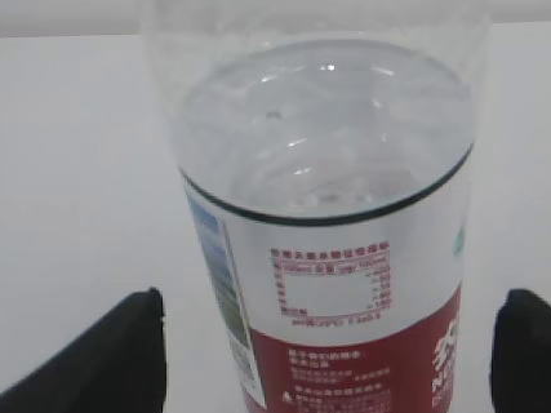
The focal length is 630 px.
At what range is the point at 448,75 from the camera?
359mm

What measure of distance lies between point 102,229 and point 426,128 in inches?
6.62

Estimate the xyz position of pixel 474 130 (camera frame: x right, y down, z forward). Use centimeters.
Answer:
(10.3, -3.9, 31.9)

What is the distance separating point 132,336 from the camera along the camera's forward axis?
0.340ft

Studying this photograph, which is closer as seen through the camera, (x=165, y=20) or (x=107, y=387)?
(x=107, y=387)

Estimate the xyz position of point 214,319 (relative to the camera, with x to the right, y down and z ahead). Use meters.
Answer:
(-0.024, 0.044, 0.254)

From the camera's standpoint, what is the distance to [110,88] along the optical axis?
1.284 ft

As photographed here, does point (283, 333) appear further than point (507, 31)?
No

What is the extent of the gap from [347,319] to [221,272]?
2.8 cm

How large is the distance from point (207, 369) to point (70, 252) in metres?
0.094

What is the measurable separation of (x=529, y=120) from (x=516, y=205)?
67 mm

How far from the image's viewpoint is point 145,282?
0.898 ft

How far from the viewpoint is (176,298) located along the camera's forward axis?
0.264m

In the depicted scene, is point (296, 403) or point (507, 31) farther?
point (507, 31)

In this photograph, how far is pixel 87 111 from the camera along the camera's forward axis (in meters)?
0.375

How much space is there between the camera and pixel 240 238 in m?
0.121

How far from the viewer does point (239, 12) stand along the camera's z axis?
42.7 centimetres
